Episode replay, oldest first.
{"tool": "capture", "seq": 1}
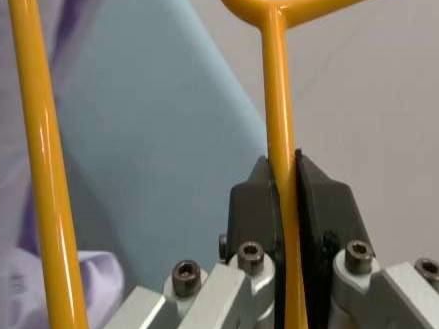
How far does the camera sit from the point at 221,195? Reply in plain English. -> The camera is separated from the point at 221,195 by 27.3 inches.
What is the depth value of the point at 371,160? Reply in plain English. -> The z-distance from the camera to the point at 371,160 is 27.0 inches.
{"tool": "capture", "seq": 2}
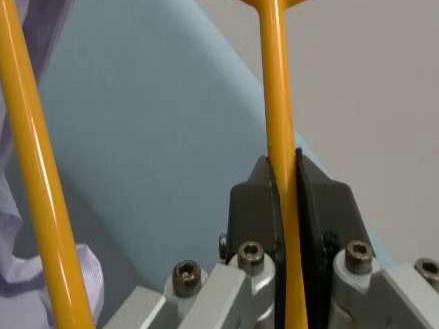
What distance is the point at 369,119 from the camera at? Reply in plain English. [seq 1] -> The estimated depth of the point at 369,119 from the camera is 27.4 inches.
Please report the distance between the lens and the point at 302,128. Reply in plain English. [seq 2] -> The distance from the camera to the point at 302,128 comes out to 26.7 inches.
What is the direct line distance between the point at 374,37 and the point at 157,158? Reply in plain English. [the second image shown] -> The distance separating the point at 374,37 and the point at 157,158 is roughly 18.5 inches.
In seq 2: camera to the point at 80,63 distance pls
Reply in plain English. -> Relative to the camera, the point at 80,63 sits at a depth of 27.2 inches.
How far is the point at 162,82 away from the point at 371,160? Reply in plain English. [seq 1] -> Measured in 3D, the distance from the point at 162,82 to the point at 371,160 is 19.1 inches.
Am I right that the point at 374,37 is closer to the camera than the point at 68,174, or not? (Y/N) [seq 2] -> Y.
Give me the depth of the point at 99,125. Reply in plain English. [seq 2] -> The point at 99,125 appears at a camera distance of 27.3 inches.
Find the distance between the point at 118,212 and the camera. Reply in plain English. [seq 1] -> The distance between the lens and the point at 118,212 is 30.2 inches.
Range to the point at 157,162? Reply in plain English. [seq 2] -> The distance from the camera to the point at 157,162 comes out to 26.4 inches.
